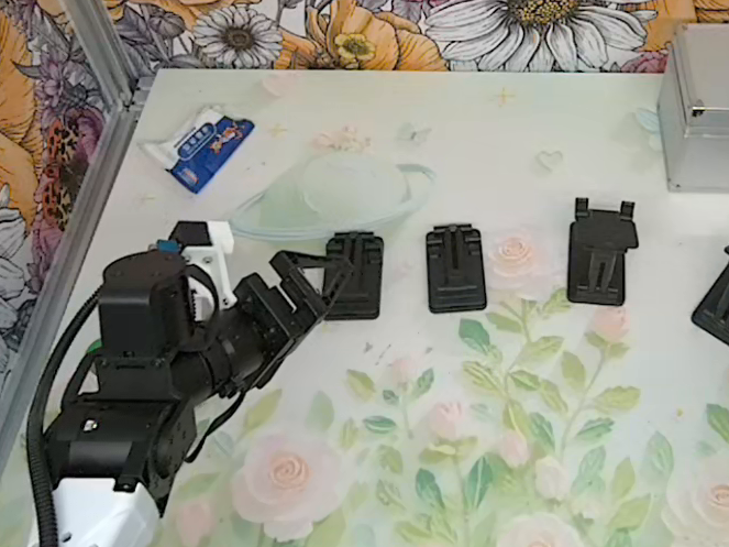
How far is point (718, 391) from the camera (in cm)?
94.0
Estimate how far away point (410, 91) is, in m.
1.247
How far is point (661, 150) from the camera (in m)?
1.159
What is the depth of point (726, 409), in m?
0.919
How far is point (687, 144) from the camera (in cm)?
103.9
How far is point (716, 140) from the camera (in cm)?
103.8
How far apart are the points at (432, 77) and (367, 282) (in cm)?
38.2
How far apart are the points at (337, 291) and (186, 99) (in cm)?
63.5
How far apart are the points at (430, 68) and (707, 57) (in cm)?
43.2
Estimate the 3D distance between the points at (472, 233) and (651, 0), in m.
0.422
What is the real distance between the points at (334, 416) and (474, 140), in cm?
43.1
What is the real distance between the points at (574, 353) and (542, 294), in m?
0.090
